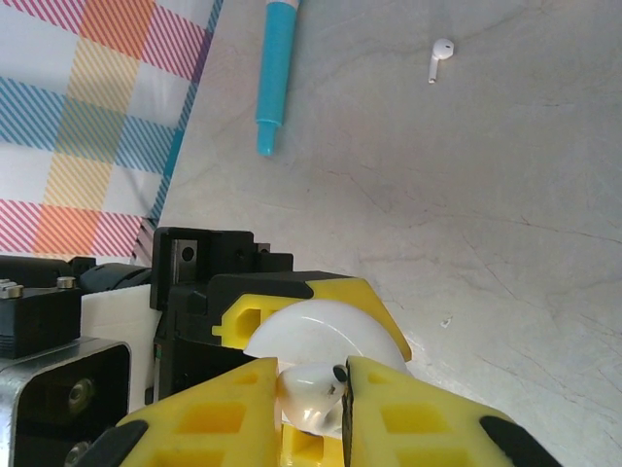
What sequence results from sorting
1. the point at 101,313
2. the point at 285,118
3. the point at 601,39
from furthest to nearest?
1. the point at 285,118
2. the point at 601,39
3. the point at 101,313

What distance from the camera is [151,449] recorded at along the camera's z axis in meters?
0.056

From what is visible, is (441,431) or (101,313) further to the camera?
(101,313)

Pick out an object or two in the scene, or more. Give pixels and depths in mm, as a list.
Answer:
- teal cylinder [276, 68]: 427 mm

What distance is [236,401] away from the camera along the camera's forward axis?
0.229ft

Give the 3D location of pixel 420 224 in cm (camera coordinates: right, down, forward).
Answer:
(9.3, -0.9, 31.2)

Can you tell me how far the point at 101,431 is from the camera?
4.47 inches

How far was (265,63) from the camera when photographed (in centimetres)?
43.0

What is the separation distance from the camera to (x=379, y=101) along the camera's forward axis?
1.159 ft

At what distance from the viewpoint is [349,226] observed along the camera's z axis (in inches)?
14.37

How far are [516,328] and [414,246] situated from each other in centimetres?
9.5

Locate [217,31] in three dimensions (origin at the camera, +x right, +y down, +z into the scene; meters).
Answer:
(-0.137, -0.312, 0.583)

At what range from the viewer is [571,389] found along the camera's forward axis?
23.0cm

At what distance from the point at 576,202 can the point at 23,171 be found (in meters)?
0.680

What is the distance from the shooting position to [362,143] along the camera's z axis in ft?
1.193

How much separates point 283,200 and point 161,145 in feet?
1.167

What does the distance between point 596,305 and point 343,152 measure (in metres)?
0.240

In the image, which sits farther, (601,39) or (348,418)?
(601,39)
